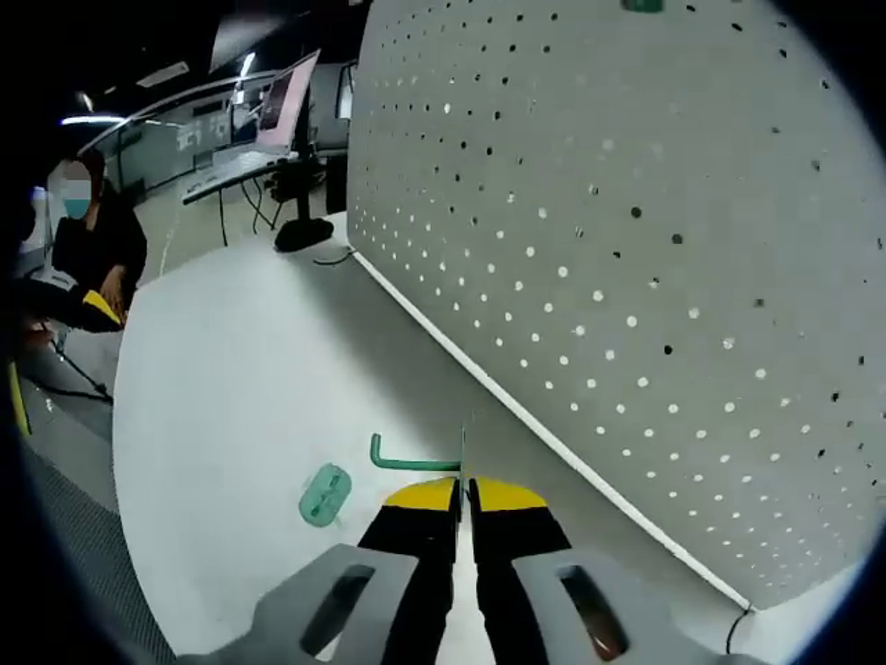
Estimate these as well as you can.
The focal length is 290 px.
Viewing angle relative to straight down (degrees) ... 48 degrees
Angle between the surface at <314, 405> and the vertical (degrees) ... 90 degrees
